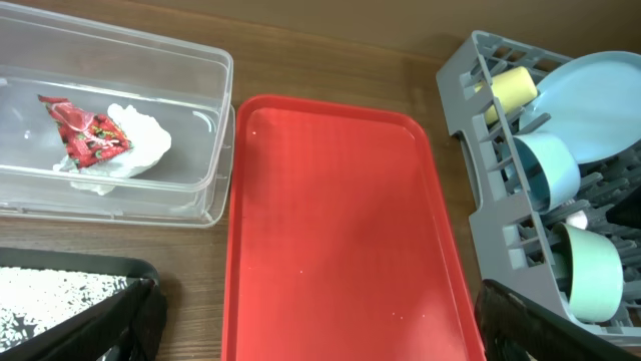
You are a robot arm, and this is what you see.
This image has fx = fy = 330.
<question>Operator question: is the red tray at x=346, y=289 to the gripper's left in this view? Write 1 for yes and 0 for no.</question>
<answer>0</answer>
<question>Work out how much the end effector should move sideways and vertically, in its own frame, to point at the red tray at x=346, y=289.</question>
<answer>3.1cm to the right; 21.1cm down</answer>
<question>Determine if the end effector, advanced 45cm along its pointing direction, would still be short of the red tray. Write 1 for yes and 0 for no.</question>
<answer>0</answer>
